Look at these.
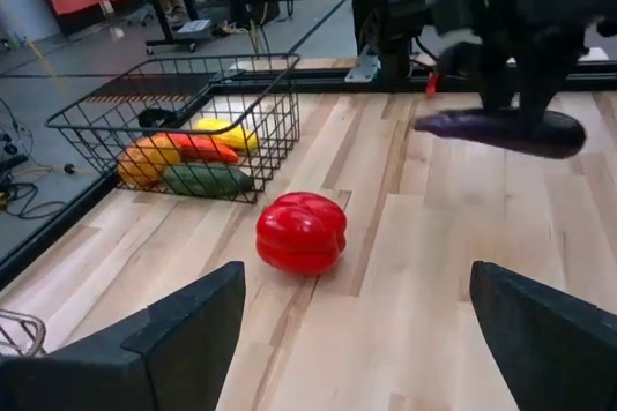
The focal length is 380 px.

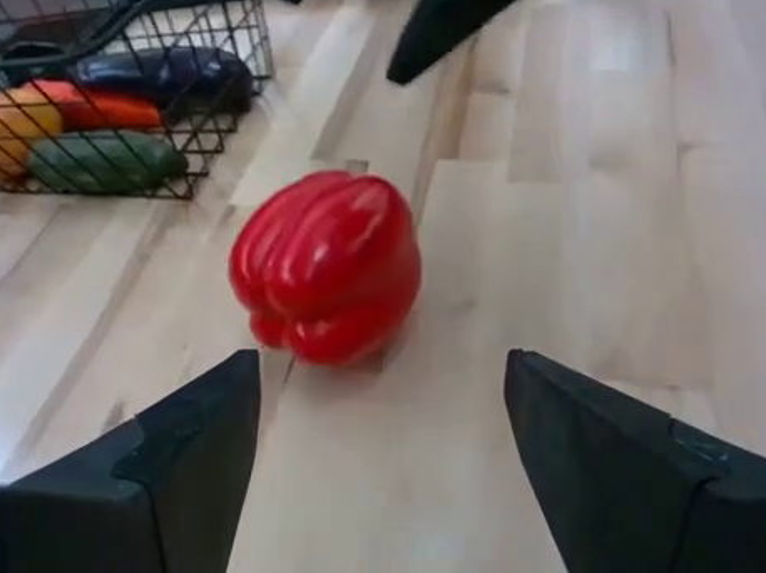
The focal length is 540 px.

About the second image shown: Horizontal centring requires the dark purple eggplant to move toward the right.
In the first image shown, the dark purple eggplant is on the right.
